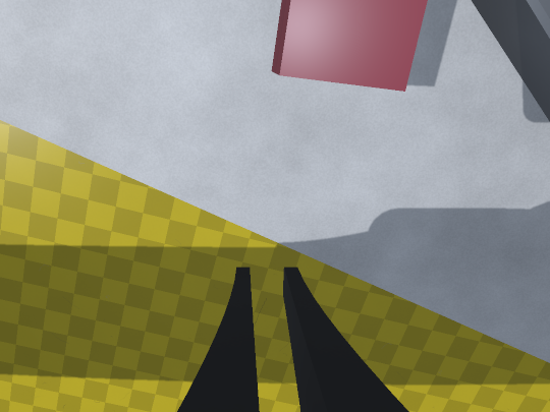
Determine the left-right offset of the block at (353, 12) from the fingertips. Measure in centimeters. Number only. Count right as positive.
2.1
Please report the left/right offset of the spot at pixel (65, 343) from the gripper. Measure in centimeters. Number only. Count right as positive.
-9.1
What's the distance from the claw tips to the spot at pixel (240, 180)? Measure in centimeters. Number only.
4.0
What's the depth of the block at (353, 12) in this frame? Measure in centimeters. Number only.
11.5
Is the spot at pixel (65, 343) still farther away than 1.3 cm along the line the tool tip is pointing?
Yes.
